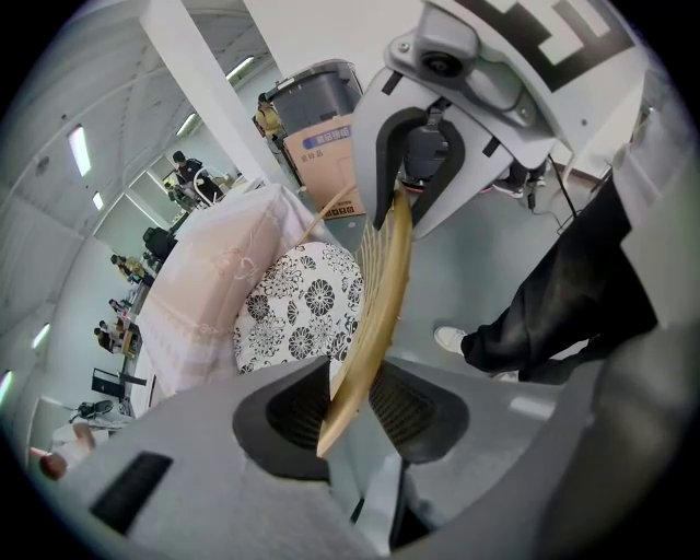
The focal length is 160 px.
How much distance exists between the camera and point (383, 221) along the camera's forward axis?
129 millimetres

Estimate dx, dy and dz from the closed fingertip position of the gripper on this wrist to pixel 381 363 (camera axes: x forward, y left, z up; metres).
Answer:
(-0.023, -0.010, 0.003)

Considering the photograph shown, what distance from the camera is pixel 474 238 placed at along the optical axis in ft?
2.886

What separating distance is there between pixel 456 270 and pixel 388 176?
0.915m

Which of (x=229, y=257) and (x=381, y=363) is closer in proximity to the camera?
(x=381, y=363)

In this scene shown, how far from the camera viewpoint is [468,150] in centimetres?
7.1

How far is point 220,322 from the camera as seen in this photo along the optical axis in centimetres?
30.0

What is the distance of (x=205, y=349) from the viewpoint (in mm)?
262

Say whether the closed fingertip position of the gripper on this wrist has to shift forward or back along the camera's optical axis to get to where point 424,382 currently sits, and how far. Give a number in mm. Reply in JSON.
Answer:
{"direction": "back", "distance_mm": 51}

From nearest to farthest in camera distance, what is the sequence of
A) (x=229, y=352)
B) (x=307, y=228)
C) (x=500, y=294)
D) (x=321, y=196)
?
(x=229, y=352)
(x=307, y=228)
(x=500, y=294)
(x=321, y=196)

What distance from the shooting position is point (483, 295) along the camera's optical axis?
711 mm

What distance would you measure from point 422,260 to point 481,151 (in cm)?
92.1

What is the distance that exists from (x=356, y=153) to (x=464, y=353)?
0.747 meters

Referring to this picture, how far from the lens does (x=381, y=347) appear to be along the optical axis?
0.088m

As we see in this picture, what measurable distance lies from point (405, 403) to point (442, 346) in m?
0.744

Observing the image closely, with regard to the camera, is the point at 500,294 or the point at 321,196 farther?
the point at 321,196

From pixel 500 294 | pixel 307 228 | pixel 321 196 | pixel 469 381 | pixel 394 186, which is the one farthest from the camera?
pixel 321 196

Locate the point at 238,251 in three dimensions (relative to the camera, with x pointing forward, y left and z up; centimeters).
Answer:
(33.7, 25.7, 5.9)

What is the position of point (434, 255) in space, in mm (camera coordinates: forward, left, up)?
(913, -499, 125)

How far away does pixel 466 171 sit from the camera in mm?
80

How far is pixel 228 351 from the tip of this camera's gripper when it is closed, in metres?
0.380

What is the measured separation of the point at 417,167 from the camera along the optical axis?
39.43 inches

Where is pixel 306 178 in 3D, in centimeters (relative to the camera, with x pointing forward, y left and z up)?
(107.7, 31.7, 71.0)

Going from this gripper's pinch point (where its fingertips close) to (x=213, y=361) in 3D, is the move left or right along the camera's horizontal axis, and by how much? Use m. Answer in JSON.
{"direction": "left", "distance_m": 0.310}

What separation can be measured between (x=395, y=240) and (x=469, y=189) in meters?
0.060

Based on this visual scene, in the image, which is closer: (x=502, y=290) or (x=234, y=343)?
(x=234, y=343)

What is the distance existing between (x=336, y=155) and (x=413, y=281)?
90.8cm
